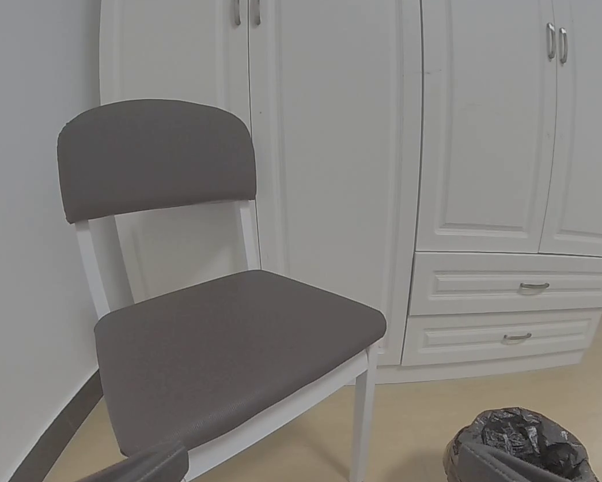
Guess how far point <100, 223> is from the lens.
about 80.5 centimeters

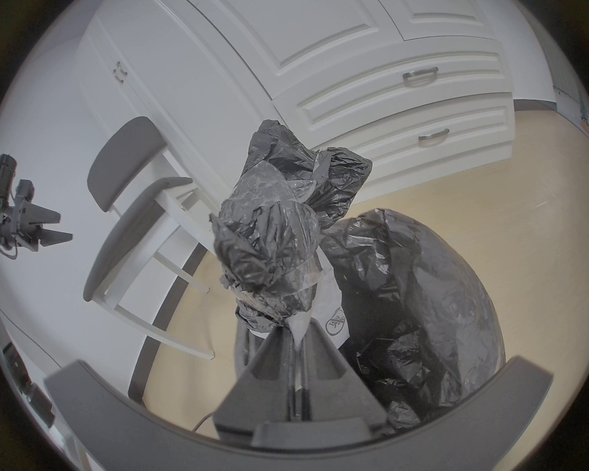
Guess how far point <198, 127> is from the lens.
about 43.4 centimeters

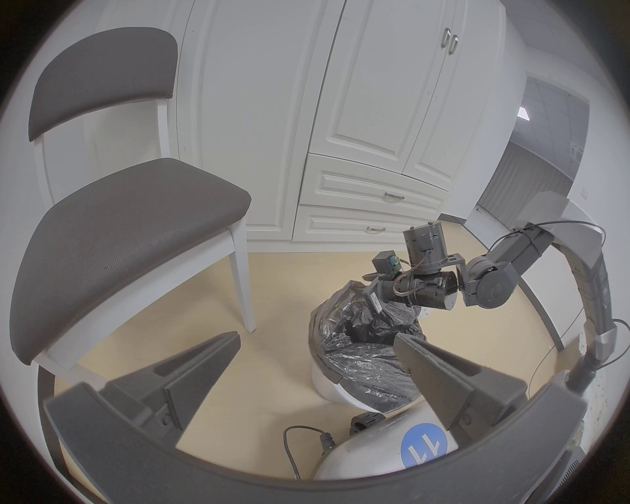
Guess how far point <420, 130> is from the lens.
about 49.1 centimeters

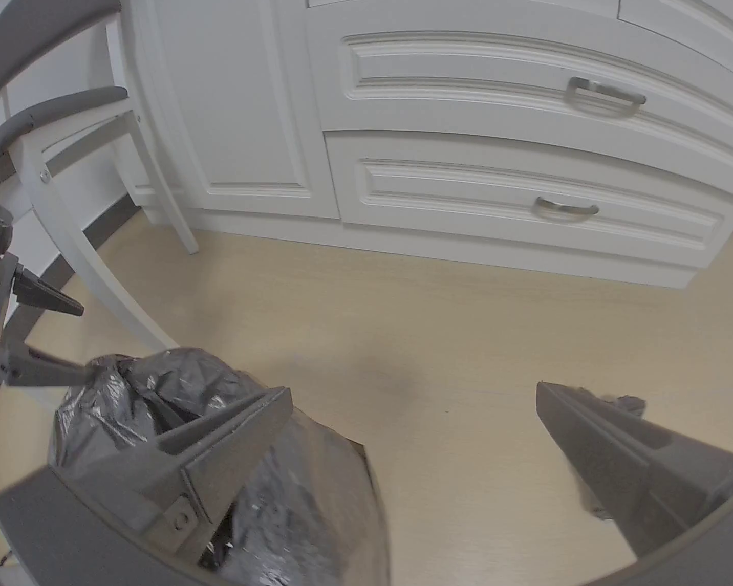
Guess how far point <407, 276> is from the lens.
about 51.2 centimeters

